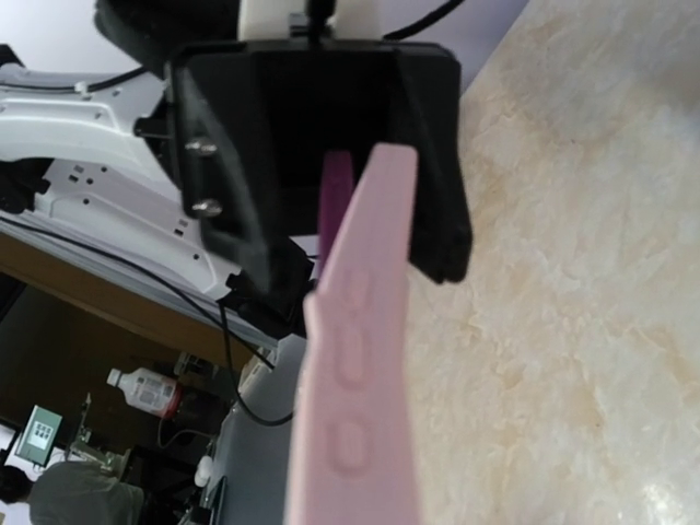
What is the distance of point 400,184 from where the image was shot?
0.357 feet

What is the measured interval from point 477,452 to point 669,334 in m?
0.14

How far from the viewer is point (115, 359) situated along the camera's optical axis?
5.45m

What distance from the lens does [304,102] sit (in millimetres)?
175

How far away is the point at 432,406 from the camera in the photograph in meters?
0.39

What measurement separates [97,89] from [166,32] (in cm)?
13.4

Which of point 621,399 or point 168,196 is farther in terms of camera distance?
point 168,196

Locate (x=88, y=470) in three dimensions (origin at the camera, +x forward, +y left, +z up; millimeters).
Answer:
(2529, 1275, -1034)

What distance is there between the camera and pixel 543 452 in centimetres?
27.3

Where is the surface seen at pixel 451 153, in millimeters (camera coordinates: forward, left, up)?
(141, -27, 28)

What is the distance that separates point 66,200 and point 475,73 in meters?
0.46

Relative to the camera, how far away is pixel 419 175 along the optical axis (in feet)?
0.47

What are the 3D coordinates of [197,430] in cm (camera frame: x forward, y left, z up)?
(100.8, 27.7, -31.5)

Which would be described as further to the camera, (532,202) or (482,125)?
(482,125)

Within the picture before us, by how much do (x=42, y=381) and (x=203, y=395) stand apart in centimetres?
489.2

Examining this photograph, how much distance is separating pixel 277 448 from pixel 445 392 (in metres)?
0.34

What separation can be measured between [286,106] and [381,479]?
0.14 metres

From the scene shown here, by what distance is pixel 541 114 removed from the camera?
0.42 m

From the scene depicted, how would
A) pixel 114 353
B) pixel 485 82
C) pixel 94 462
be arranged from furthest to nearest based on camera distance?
pixel 114 353 → pixel 94 462 → pixel 485 82

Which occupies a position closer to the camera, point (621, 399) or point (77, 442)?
point (621, 399)

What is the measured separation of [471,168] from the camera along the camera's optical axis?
0.50 m

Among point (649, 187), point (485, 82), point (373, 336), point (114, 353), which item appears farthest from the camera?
point (114, 353)

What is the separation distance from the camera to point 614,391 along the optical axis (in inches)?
9.74
